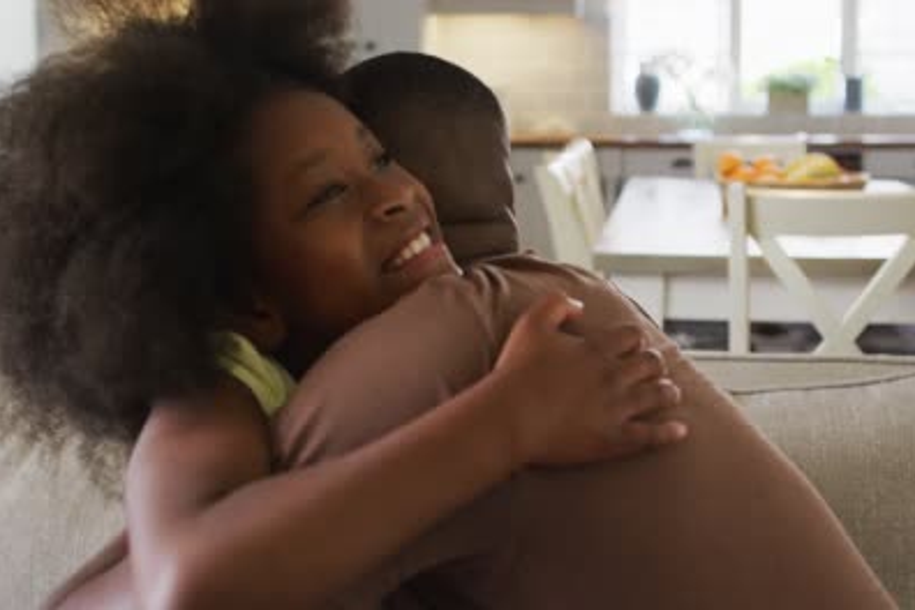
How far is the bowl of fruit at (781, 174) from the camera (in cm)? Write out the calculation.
Opposite edges: (716, 172), (861, 172)
Actual span ≈ 34.2 cm
Span in the image = 861 − 716 = 145 px
Focal length ≈ 1420 px
Distance from the camera = focal length × actual span ÷ span in the image = 1420 × 34.2 ÷ 145 = 334.9 cm
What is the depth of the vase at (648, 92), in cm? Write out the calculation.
Opposite edges: (647, 72), (647, 113)
Actual span ≈ 19.2 cm
Span in the image = 113 − 72 = 41 px
Distance from the camera = focal length × actual span ÷ span in the image = 1420 × 19.2 ÷ 41 = 665.0 cm
